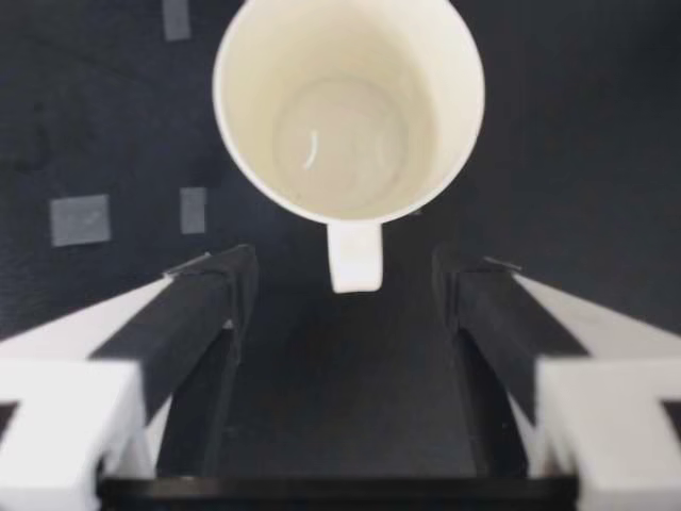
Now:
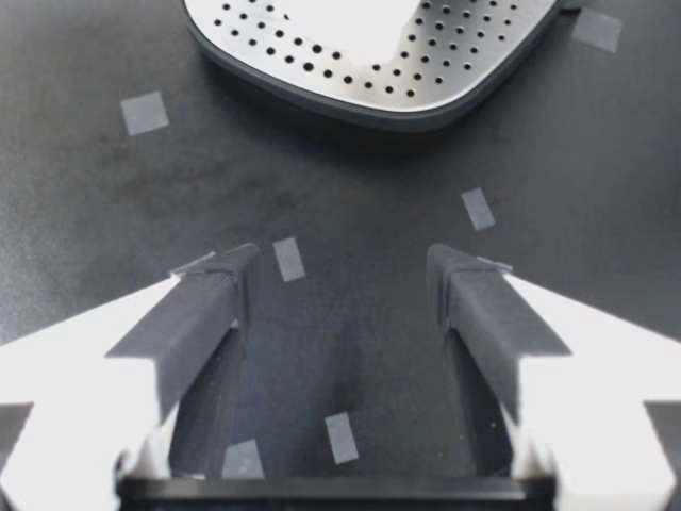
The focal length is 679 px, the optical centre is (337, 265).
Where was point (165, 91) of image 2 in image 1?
out of view
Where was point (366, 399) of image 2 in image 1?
[224, 177]
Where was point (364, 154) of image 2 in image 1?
out of view
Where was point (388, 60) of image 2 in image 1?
out of view
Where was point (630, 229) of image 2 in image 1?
[543, 57]
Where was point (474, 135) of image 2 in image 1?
out of view
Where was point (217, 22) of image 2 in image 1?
out of view
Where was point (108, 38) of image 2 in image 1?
out of view
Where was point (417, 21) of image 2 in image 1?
out of view
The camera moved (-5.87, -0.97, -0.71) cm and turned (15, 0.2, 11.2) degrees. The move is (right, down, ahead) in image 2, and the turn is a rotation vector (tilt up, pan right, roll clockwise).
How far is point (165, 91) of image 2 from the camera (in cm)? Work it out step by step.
Same point in image 1: out of view, so can't triangulate
Depth ≈ 32.4 cm
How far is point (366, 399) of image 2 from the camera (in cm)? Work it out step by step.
Same point in image 1: (224, 177)
Lens distortion: small
Corrected for the turn = (224, 177) rotated by (-15, -0.2, -11.2) degrees = (223, 379)
Parallax in x = 223 - 366 = -143 px
Pixels from centre = 223 - 337 = -114 px
Depth = (focal length × move right - pixels from centre × move ahead) / parallax = (679 × (-5.87) - (-114) × (-0.71)) / (-143) = (-3985.73 - 80.94) / (-143) = -4066.67 / (-143) = 28.4 cm
